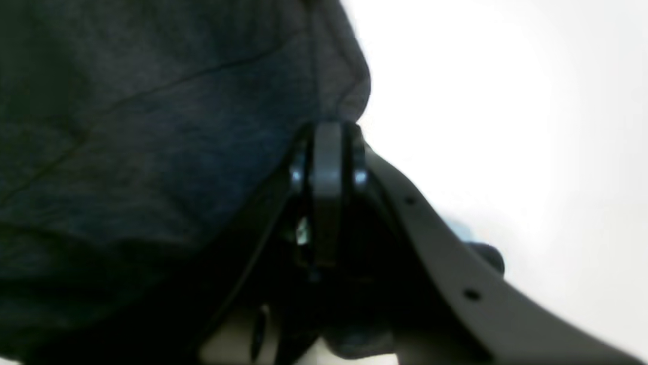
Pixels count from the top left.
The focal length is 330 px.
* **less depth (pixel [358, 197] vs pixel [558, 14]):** pixel [358, 197]
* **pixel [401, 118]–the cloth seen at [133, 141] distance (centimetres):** 10.5
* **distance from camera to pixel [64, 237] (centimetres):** 12.5
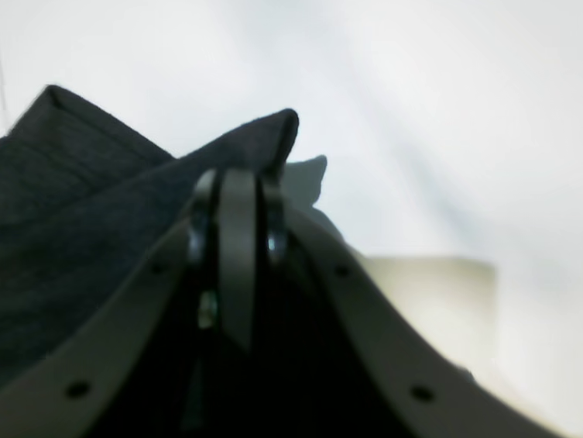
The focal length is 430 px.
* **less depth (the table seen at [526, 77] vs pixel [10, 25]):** table seen at [526, 77]
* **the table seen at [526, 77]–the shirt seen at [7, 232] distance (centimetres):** 19.3
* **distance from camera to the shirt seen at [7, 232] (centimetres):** 15.5
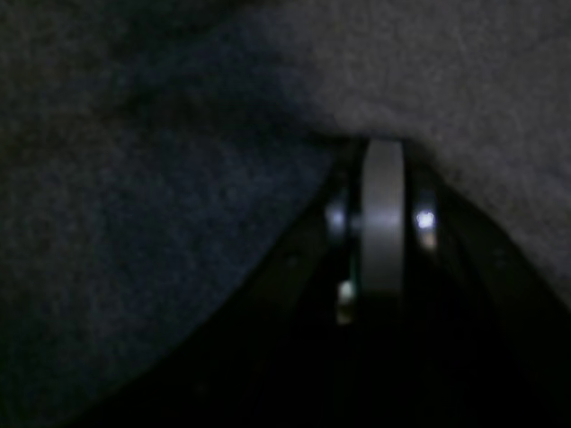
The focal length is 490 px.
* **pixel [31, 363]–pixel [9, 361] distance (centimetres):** 0.5
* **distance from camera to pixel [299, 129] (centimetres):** 11.0
